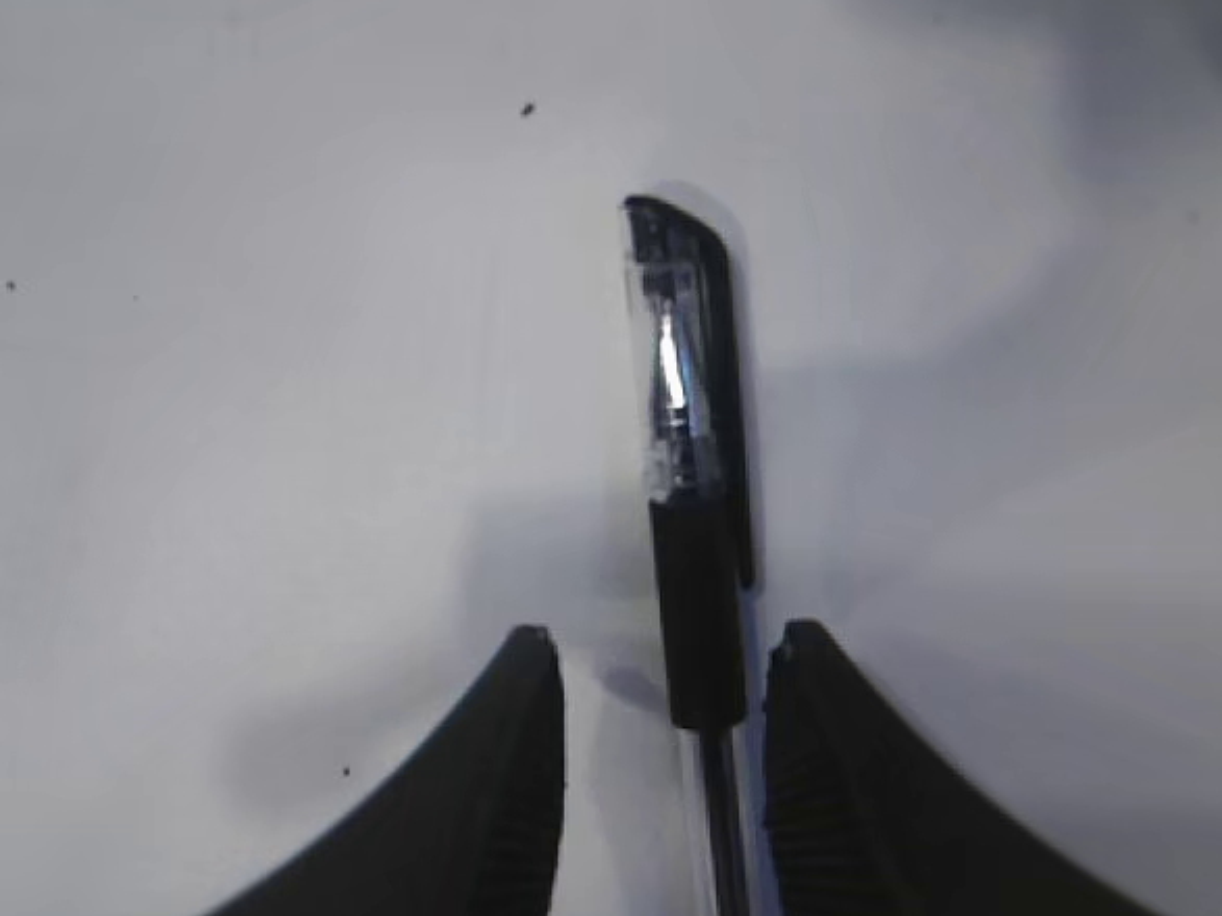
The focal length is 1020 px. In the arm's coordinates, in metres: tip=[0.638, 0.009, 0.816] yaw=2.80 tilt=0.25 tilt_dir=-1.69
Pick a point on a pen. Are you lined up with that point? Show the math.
Pen: pixel (696, 531)
Going straight down, the gripper lands at: (664, 613)
Gap right in the picture ≈ 0.005 m
Gap up in the picture ≈ 0.011 m
Picture right, in the arm's axes = (cos(yaw), sin(yaw)) = (cos(2.80), sin(2.80)) = (-0.942, 0.335)
Picture up, in the arm's axes = (-sin(yaw), cos(yaw)) = (-0.335, -0.942)
Move = gap right * picture right + gap up * picture up = 0.005 * (-0.942, 0.335) + 0.011 * (-0.335, -0.942) = (-0.008, -0.009) m
Goal = tip + move = (0.638, 0.009) + (-0.008, -0.009) = (0.630, 0.000) m
Length of the move = sqrt((-0.008)^2 + (-0.009)^2) = 0.012 m
Lined up (within 0.02 m)? 0.012 < 0.02, so yes
